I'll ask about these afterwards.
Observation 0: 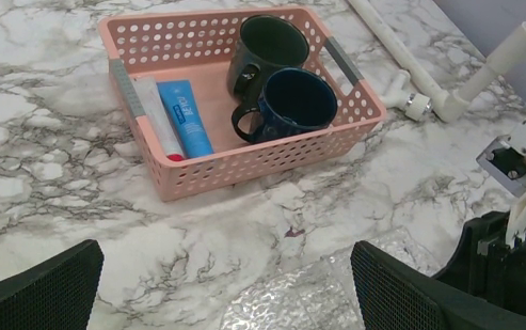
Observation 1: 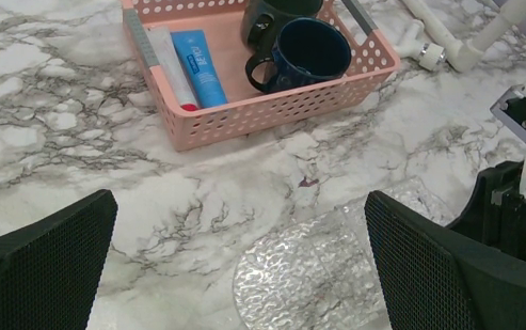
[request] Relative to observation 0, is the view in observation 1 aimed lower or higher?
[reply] Lower.
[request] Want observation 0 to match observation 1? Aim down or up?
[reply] Down.
